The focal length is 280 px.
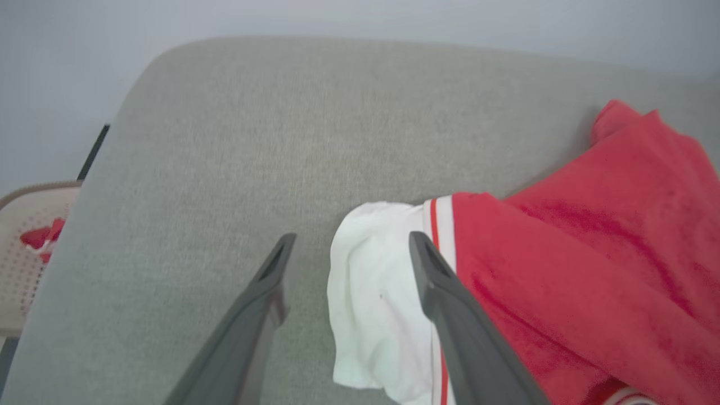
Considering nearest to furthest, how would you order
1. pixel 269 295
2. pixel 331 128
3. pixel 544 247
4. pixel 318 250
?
pixel 269 295
pixel 544 247
pixel 318 250
pixel 331 128

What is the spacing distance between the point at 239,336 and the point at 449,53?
35.1 centimetres

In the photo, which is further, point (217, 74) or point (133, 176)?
point (217, 74)

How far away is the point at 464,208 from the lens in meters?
0.17

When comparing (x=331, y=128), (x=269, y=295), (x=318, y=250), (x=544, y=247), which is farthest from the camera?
(x=331, y=128)

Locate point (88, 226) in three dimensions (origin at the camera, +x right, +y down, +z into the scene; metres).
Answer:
(-0.221, 0.026, 0.217)

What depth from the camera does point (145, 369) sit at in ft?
0.56

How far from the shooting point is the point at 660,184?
0.19 meters

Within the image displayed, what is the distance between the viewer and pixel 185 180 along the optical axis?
232mm

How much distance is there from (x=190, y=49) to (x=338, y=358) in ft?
1.24

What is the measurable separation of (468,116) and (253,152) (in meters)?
0.20

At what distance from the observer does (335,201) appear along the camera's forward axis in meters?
0.22

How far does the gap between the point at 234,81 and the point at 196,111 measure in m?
0.05

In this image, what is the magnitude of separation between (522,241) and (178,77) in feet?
1.21

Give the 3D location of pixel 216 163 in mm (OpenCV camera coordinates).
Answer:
(-123, -28, 239)

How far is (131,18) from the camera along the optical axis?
1.460 feet

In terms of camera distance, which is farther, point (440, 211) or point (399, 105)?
point (399, 105)

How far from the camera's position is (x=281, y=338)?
0.17 m

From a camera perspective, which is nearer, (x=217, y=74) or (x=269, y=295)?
(x=269, y=295)

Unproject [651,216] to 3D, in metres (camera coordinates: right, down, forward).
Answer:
(0.207, 0.015, 0.182)

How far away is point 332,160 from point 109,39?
0.55 metres

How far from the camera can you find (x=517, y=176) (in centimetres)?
22.9

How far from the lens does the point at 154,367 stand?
0.17m
